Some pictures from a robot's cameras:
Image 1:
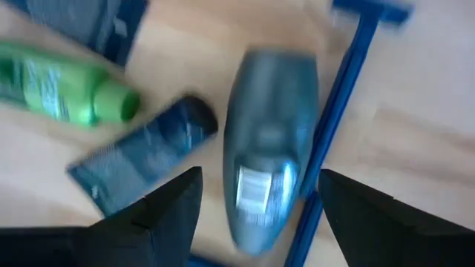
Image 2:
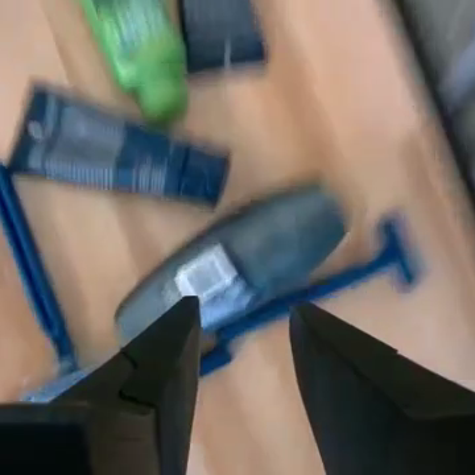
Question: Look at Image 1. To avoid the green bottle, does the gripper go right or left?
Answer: Right

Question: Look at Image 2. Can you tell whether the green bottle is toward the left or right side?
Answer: Left

